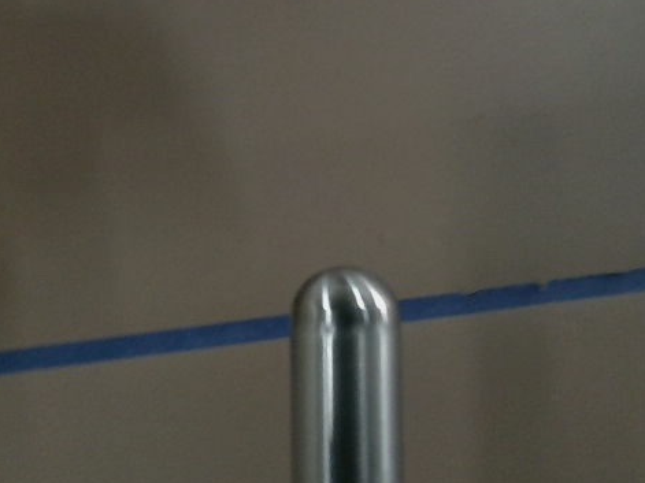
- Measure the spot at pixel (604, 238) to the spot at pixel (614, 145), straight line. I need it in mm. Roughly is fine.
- 47 millimetres
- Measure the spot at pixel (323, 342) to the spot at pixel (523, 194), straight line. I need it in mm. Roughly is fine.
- 194 millimetres
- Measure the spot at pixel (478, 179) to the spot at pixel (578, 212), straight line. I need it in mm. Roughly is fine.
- 49 millimetres
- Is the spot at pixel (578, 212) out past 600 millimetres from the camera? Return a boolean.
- False
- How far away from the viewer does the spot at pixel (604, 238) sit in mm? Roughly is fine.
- 307 millimetres
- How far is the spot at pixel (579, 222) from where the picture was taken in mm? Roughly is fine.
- 307 millimetres
